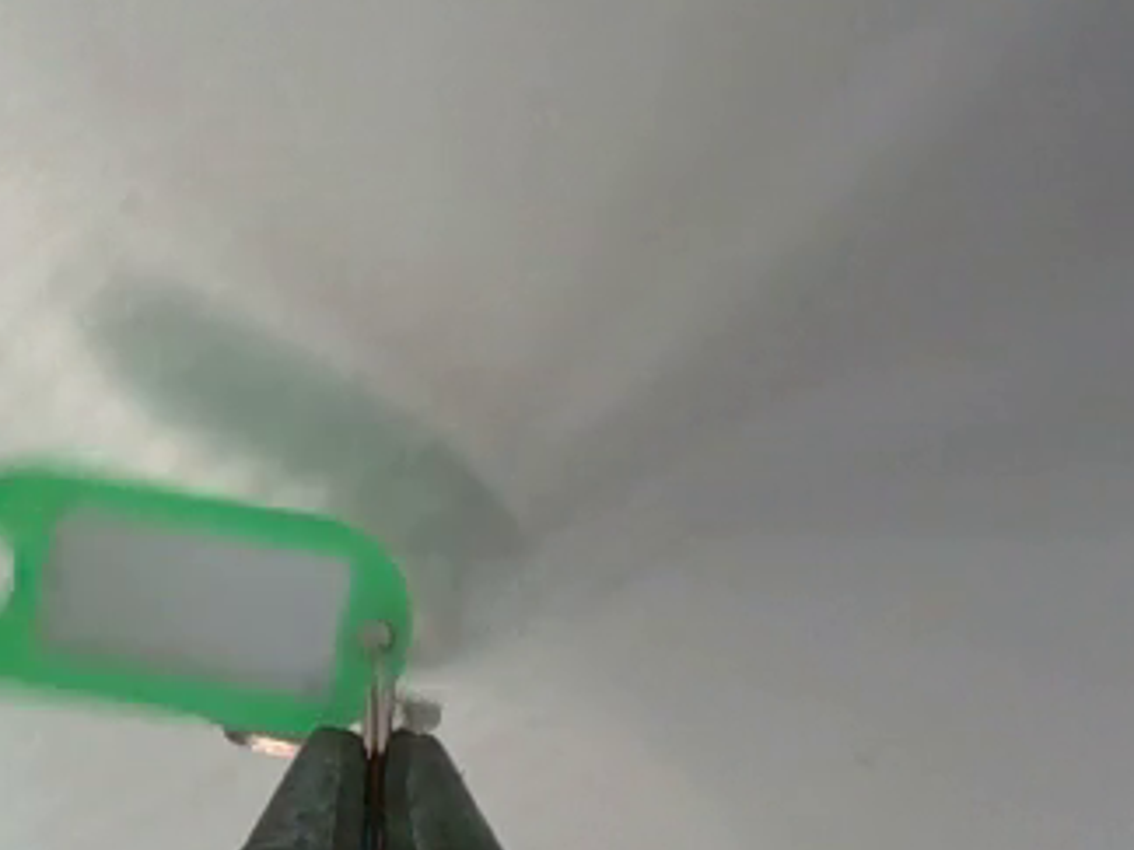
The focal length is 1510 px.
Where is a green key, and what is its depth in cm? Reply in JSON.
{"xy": [162, 599], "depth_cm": 15.7}
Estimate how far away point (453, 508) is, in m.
0.16
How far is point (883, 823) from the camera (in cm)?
18.0
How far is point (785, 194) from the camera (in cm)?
14.4
